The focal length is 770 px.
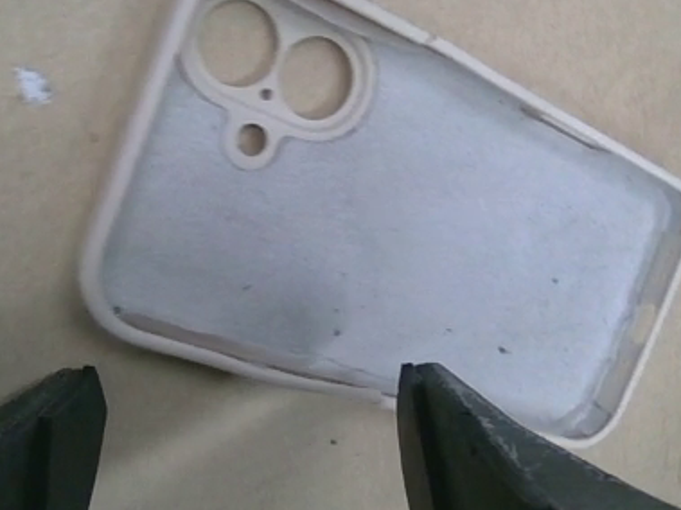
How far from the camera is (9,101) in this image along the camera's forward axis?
5.15 inches

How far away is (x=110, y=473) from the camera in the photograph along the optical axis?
0.15 m

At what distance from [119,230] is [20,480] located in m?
0.05

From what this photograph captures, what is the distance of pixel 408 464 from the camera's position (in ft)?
0.53

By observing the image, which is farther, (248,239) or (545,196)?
(545,196)

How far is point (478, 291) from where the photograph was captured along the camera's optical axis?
0.633ft

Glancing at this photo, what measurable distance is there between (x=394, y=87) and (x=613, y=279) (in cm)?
9.0

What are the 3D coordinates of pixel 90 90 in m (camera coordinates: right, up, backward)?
(-0.045, 0.030, -0.137)

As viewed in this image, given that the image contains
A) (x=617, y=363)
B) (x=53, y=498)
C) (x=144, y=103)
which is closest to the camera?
(x=53, y=498)

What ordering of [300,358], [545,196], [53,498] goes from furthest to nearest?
[545,196] > [300,358] > [53,498]

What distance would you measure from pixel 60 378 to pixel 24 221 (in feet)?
0.10

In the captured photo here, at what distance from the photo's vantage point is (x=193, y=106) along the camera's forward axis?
0.482 ft

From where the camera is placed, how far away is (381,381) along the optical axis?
7.20 inches

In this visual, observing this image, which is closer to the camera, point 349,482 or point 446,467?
point 446,467

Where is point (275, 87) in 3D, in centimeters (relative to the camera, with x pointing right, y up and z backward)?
(-1.3, 3.4, -15.5)

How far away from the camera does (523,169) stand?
191 millimetres

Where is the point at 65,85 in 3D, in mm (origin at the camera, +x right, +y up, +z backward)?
(-49, 30, -135)

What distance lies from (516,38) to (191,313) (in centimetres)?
9.8

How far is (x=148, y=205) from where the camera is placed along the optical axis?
0.15 m

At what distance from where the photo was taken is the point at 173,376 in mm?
157

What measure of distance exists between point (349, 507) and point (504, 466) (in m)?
0.10

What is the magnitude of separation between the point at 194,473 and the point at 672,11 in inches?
6.50

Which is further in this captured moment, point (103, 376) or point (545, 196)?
point (545, 196)
